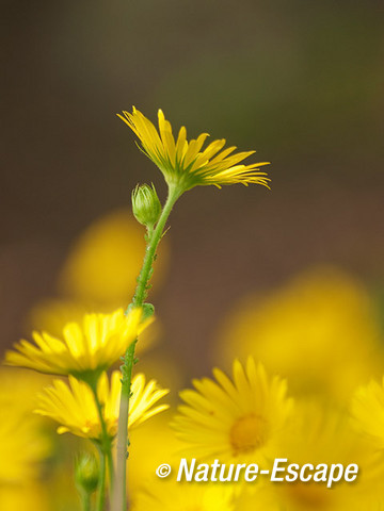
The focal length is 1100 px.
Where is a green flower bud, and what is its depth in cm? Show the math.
Location: (146, 204)
Edge pixels: (142, 184), (149, 226)
Apparent size = sqrt((149 - 142)^2 + (226 - 184)^2) = 43 px
Actual size: about 1.3 cm
Depth = focal length * actual size / apparent size = 1100 * 1.3 / 43 = 33.3 cm
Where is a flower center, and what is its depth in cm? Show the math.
Location: (248, 433)
Edge pixels: (234, 452), (261, 417)
Apparent size = sqrt((261 - 234)^2 + (452 - 417)^2) = 44 px
Actual size: about 1.3 cm
Depth = focal length * actual size / apparent size = 1100 * 1.3 / 44 = 32.5 cm
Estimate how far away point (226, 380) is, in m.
0.33
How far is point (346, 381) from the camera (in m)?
0.35
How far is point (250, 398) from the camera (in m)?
0.32
